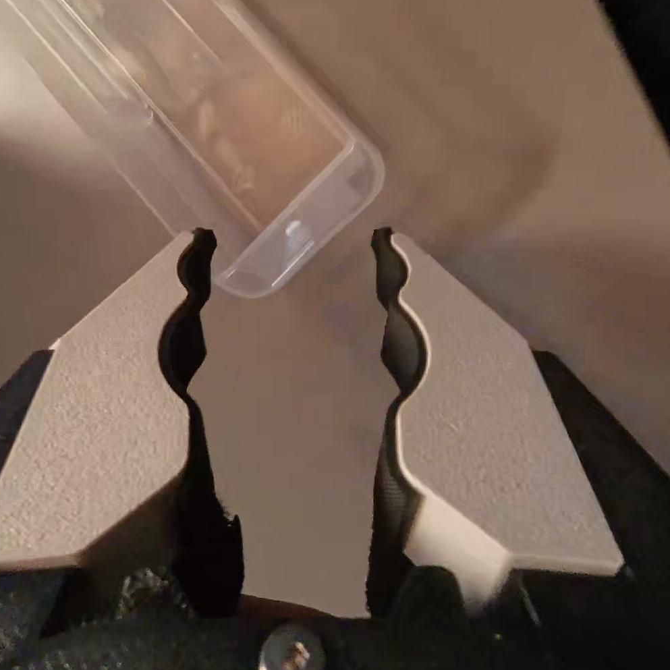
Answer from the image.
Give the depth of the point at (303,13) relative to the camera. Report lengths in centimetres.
Around 16.2cm.
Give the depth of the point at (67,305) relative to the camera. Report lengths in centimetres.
Around 21.4cm.
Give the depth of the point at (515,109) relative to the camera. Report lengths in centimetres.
Around 15.5cm.
